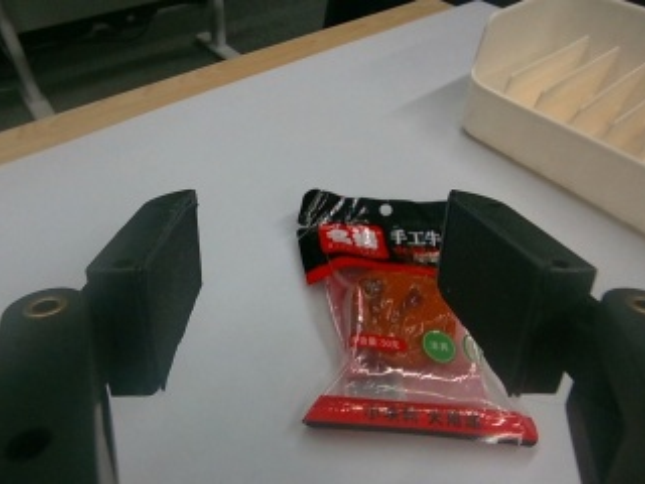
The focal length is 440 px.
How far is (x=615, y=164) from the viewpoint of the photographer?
0.304 m

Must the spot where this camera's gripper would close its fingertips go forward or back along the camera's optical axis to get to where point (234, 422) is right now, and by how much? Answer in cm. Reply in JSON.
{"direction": "forward", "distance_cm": 9.8}

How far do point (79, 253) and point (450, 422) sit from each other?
0.232m

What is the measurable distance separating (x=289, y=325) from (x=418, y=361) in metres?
0.072

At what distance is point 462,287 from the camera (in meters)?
0.102

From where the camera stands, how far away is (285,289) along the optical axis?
262mm

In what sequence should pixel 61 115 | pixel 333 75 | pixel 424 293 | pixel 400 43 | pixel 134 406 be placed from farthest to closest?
pixel 400 43
pixel 333 75
pixel 61 115
pixel 424 293
pixel 134 406

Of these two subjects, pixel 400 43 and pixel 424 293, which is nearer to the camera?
pixel 424 293

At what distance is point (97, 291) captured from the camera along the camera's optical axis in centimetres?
6.9

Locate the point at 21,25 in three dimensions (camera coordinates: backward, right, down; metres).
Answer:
(-1.309, -0.950, -0.684)

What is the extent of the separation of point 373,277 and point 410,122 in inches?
7.96

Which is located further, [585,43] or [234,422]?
[585,43]

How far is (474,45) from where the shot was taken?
0.529 metres

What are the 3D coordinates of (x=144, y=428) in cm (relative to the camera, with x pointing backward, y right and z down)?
(-19.8, -8.3, 8.7)

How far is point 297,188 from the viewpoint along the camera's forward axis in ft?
1.068

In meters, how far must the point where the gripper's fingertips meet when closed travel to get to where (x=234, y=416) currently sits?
0.140

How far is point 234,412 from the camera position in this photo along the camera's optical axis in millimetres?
209

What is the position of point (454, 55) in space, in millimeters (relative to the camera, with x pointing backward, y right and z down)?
(-504, 149, -211)

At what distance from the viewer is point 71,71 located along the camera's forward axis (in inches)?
63.30

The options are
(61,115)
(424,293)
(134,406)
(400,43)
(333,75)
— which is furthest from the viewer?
(400,43)

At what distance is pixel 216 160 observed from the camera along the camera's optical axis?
340 millimetres

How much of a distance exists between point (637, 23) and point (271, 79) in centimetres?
31.5

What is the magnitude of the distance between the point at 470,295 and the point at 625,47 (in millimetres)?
400

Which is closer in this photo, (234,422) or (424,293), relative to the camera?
(234,422)

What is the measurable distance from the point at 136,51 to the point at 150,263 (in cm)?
201.2

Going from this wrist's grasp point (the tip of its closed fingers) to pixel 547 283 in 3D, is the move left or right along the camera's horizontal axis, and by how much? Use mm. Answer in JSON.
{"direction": "right", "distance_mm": 41}

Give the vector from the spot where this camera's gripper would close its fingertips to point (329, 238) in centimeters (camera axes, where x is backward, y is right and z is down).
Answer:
(-16.9, 0.6, 0.3)
